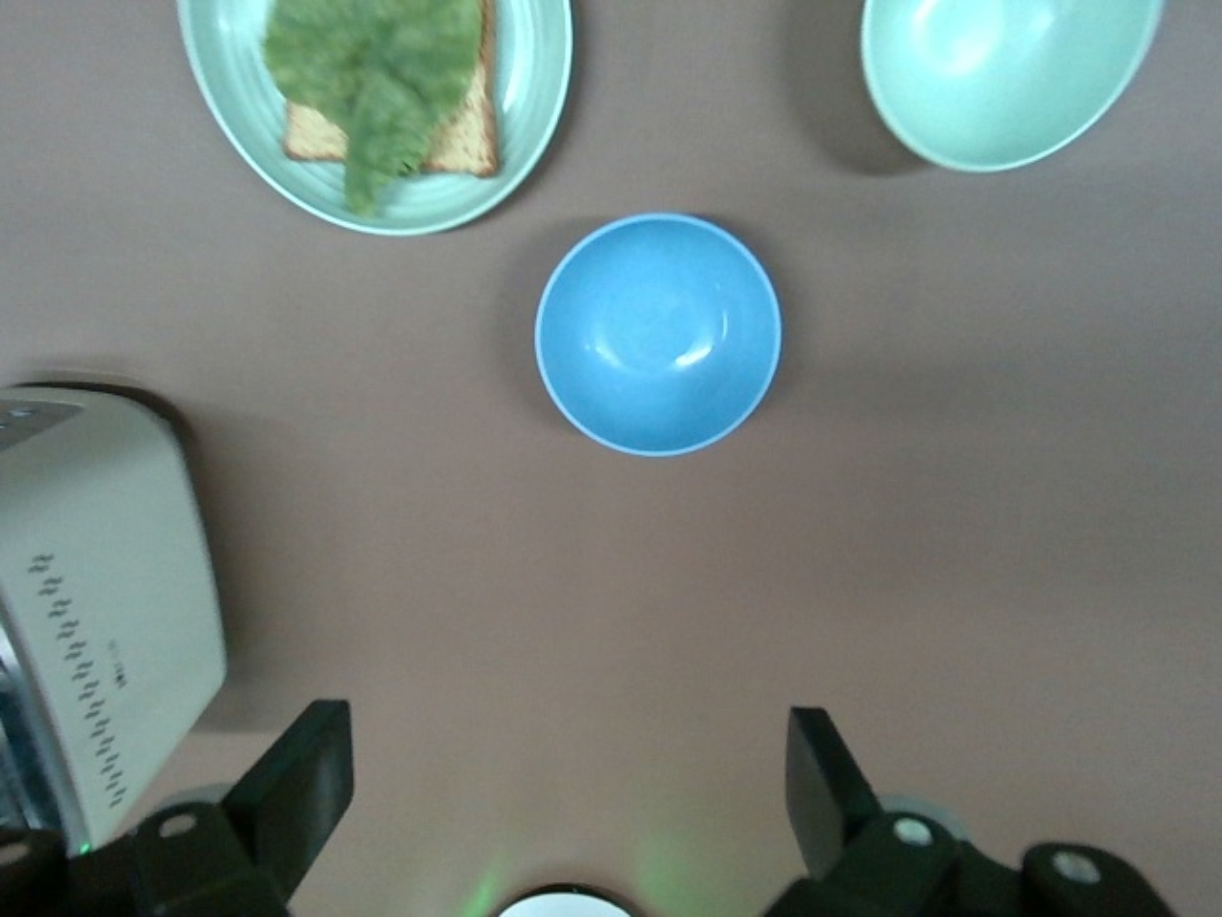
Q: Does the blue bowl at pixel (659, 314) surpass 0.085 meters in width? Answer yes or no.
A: yes
